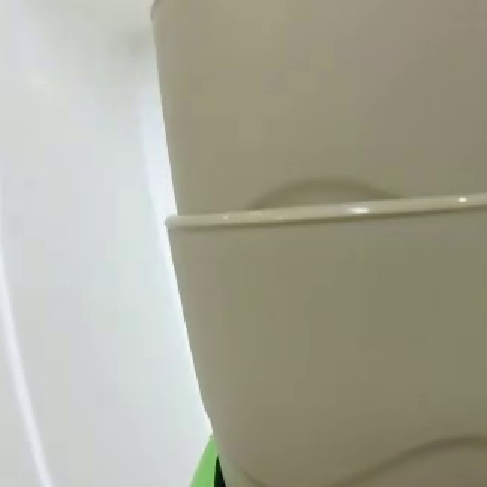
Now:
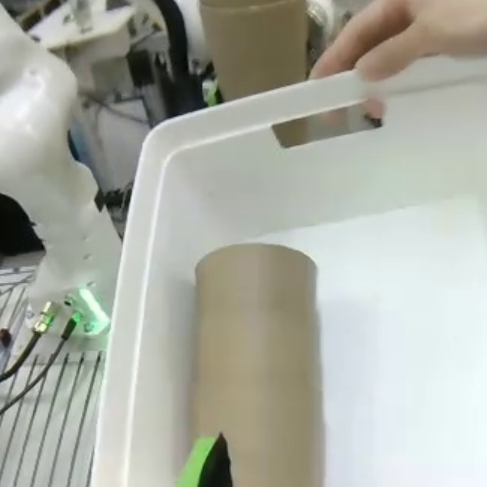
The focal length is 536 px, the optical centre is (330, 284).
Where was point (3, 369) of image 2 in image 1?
out of view
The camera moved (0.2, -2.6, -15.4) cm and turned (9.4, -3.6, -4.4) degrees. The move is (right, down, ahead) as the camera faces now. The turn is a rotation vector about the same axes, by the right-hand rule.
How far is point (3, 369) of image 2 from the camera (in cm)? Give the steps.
Match in image 1: out of view, so can't triangulate
Depth ≈ 74.5 cm
